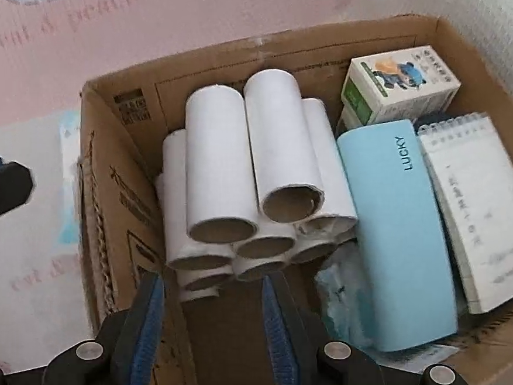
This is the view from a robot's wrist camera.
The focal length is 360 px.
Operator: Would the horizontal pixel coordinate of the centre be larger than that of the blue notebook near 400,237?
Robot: No
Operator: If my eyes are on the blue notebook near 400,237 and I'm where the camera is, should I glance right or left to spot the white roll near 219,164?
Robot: Left
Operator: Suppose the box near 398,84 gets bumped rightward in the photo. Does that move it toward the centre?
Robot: No
